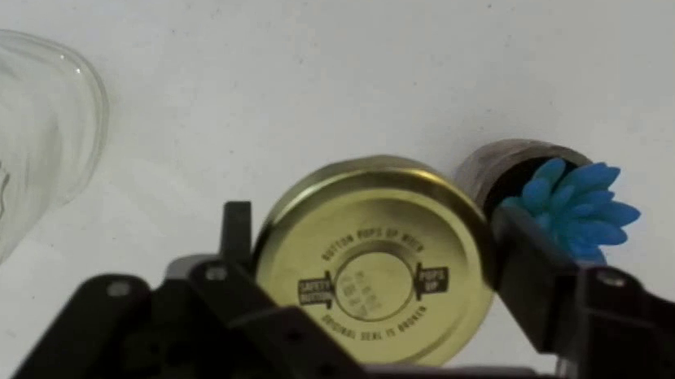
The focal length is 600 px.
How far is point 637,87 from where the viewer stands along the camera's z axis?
327 millimetres

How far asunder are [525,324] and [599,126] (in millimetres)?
213

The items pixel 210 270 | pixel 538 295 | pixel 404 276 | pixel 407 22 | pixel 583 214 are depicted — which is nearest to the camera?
pixel 210 270

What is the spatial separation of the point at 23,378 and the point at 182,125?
0.228 m

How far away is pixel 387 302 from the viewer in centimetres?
17.0

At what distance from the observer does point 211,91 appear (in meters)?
0.300

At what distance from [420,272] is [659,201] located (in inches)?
9.18

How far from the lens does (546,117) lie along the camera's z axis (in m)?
0.325

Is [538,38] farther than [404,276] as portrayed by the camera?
Yes

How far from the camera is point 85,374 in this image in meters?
0.087

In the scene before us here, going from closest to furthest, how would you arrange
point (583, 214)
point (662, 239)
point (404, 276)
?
point (404, 276) < point (583, 214) < point (662, 239)

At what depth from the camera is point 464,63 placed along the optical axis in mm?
312

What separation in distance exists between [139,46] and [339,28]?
101mm

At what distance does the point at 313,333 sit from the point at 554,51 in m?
0.265

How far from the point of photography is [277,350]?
9.1 centimetres

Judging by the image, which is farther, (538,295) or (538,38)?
(538,38)

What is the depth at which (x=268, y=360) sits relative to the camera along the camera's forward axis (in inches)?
3.50

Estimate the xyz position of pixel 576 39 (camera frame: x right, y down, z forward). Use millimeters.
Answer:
(120, -77, 316)

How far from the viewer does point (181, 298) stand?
116 millimetres

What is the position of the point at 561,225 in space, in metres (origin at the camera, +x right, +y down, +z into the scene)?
(0.092, 0.015, 0.261)

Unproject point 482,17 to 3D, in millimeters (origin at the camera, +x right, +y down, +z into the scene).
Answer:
(72, -87, 307)

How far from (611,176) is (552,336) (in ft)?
0.477
